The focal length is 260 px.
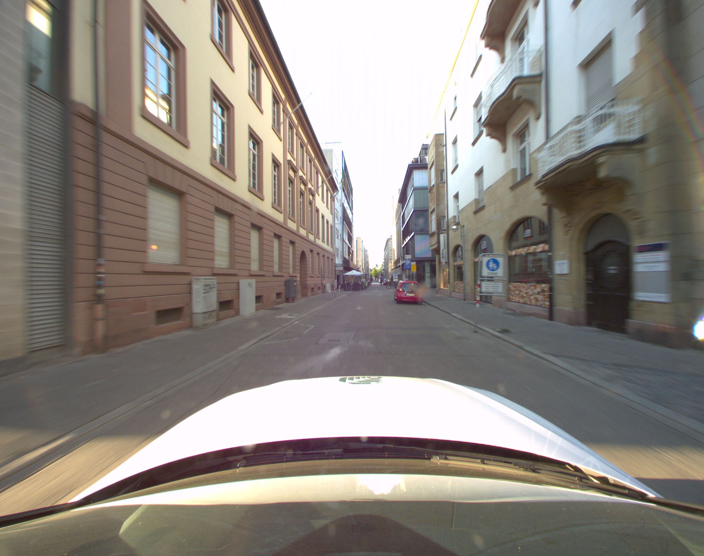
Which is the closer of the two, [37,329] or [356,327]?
[37,329]

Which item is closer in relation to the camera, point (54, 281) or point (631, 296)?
point (54, 281)

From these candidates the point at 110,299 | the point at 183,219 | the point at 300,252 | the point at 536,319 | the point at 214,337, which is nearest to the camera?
the point at 110,299

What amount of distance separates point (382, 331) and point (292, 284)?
9783mm

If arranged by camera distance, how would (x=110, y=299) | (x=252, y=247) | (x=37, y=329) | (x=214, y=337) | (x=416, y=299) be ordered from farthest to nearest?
1. (x=416, y=299)
2. (x=252, y=247)
3. (x=214, y=337)
4. (x=110, y=299)
5. (x=37, y=329)

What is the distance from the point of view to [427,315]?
37.6ft

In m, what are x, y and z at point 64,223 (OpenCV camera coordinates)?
(-5.53, -0.99, 4.98)

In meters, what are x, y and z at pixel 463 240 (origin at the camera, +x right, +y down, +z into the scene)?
(6.59, -2.16, 16.27)

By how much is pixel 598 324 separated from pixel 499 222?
6.20 m

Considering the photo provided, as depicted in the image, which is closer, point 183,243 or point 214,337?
point 214,337

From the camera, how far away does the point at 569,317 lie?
303 inches

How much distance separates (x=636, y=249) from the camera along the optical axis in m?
5.71

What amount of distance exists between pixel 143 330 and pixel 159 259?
1.93 m

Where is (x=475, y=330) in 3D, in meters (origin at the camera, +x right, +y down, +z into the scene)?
(3.57, 1.61, 7.90)

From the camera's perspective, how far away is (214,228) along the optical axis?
942 cm

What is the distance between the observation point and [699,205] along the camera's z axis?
495cm

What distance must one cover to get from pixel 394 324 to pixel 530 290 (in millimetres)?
5532

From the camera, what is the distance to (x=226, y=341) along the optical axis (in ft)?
21.9

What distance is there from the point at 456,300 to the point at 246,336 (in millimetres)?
14003

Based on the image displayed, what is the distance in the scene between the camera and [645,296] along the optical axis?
18.2ft

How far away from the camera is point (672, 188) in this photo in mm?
5137

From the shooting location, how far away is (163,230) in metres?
7.33

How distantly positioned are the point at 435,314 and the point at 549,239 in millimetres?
5090
